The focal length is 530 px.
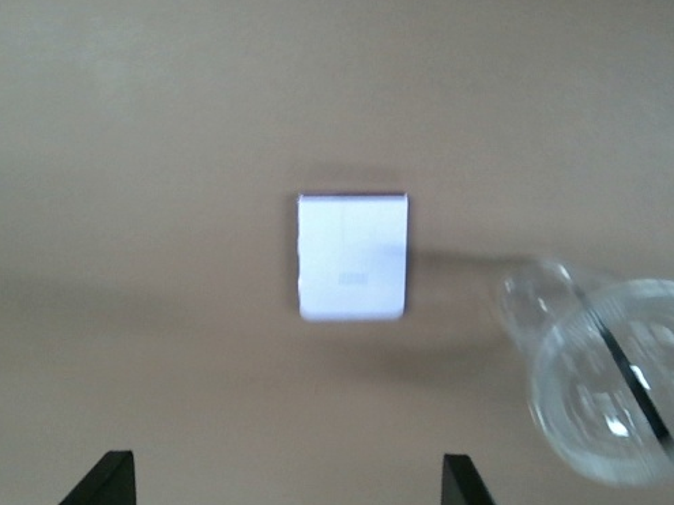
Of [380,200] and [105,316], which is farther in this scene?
[105,316]

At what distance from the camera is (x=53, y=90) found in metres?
0.36

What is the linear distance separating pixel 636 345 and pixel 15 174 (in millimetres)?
407

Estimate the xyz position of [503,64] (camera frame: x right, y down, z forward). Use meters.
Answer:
(0.110, -0.124, 0.355)

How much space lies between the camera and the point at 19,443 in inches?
16.60

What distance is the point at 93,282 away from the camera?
15.42 inches

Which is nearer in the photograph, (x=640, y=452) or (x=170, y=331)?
(x=640, y=452)

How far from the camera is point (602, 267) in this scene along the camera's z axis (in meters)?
0.38

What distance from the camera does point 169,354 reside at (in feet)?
1.32

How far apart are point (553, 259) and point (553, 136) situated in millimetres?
86

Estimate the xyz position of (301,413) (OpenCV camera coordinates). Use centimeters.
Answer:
(-2.8, 12.7, 41.2)

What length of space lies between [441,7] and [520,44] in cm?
5.7

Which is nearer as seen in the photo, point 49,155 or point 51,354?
point 49,155

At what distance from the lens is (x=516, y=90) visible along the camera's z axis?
1.177ft

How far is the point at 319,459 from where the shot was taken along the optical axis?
0.42m

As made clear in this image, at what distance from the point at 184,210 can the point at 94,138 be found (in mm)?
79

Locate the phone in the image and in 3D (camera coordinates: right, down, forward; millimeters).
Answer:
[353,259], at (11, 5, 375)

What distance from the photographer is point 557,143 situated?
36.5 centimetres
